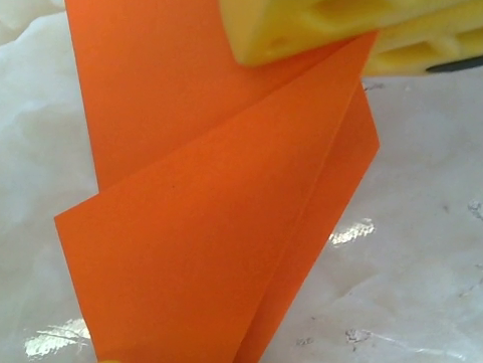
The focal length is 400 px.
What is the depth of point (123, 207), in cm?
11.0
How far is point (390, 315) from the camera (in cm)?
12.1
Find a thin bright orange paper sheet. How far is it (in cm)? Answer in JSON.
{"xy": [174, 274], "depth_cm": 10.0}
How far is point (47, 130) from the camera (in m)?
0.139
